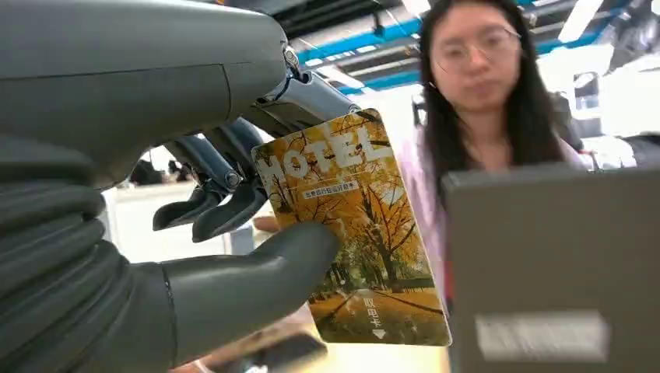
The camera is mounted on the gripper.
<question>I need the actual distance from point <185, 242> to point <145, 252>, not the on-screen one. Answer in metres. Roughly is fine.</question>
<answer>0.07</answer>
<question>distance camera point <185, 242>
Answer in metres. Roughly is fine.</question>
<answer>0.57</answer>
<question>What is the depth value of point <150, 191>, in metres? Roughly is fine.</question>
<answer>0.53</answer>
